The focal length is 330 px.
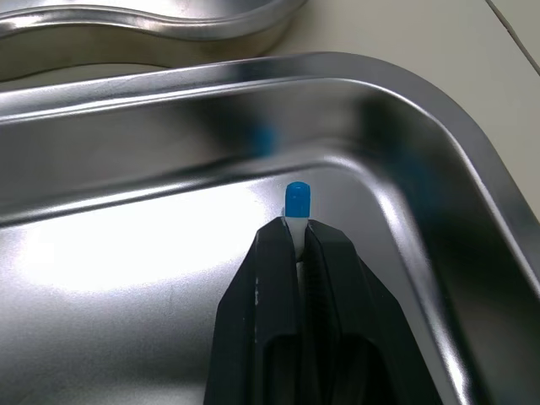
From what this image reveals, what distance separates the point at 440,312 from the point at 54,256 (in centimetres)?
11.7

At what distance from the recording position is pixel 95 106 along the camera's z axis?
0.087 metres

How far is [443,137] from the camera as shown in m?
0.098

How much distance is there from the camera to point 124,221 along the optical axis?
0.103 metres

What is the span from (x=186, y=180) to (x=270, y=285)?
56mm

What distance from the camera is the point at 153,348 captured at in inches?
3.52

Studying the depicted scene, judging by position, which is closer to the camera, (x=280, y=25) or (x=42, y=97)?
(x=42, y=97)

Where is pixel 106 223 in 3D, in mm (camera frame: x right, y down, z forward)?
(-51, 6, 102)

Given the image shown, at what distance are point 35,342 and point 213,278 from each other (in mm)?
50

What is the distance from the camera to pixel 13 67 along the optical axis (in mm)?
109

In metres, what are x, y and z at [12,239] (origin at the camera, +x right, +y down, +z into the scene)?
(-0.078, 0.010, 0.098)

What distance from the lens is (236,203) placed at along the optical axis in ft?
0.355

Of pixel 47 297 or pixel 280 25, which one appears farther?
pixel 280 25

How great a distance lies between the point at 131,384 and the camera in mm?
86

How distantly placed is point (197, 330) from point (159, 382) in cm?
1.6

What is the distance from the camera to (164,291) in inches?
3.77

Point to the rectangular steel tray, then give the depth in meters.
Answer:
(127,245), 0.100 meters

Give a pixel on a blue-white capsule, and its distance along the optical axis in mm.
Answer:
(297,202), 100 mm
